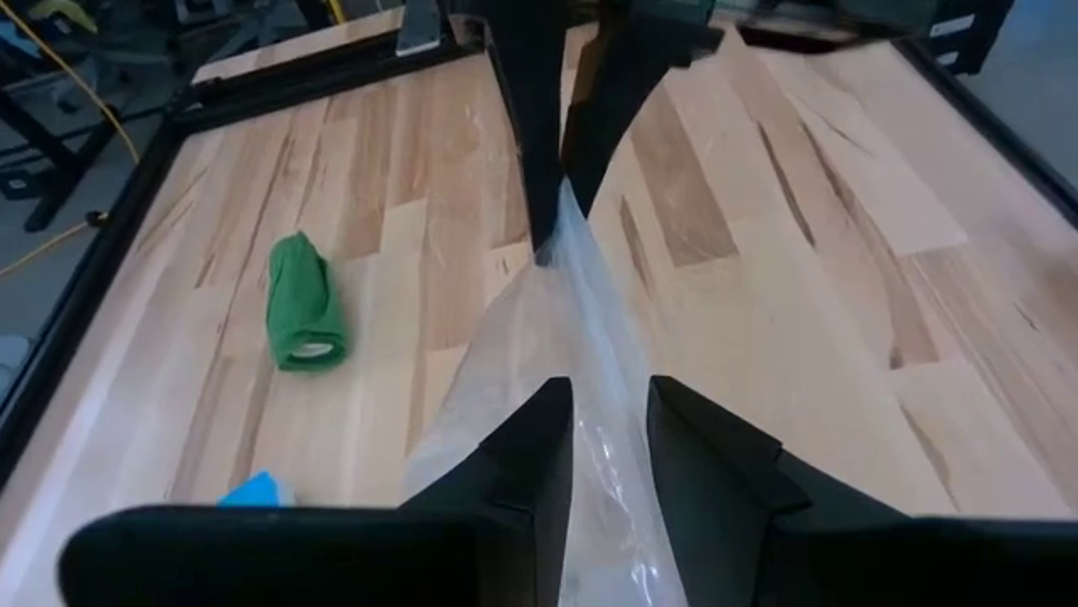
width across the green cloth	48 millimetres
